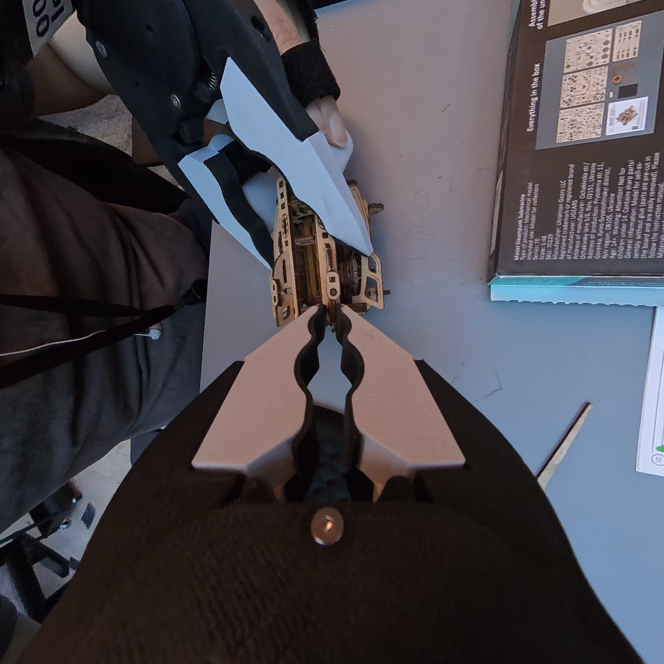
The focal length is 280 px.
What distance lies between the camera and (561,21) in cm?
14.2

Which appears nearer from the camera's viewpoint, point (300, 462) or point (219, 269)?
point (300, 462)

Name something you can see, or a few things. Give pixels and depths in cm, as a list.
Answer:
- dark kit box (582, 162): 13.9 cm
- model (305, 266): 16.4 cm
- loose wooden strip (564, 445): 17.6 cm

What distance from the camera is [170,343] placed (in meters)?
0.347

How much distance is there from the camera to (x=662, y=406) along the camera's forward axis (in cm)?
16.1

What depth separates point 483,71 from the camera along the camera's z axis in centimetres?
18.8

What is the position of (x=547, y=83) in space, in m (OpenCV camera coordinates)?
(0.112, -0.129, 0.144)

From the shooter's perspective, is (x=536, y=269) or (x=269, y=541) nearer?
(x=269, y=541)

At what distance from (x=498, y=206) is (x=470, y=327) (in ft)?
0.256

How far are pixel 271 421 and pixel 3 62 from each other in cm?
15.9

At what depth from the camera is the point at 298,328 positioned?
113 millimetres

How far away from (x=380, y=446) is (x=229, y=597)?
40 millimetres

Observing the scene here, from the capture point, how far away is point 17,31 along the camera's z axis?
9.9 centimetres

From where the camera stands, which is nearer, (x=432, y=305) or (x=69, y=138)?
(x=432, y=305)

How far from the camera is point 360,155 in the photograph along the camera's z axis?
0.221 meters

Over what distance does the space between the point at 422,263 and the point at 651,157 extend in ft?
0.380

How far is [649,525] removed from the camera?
164 mm

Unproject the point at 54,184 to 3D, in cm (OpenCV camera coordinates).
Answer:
(-27.6, -14.6, 27.6)
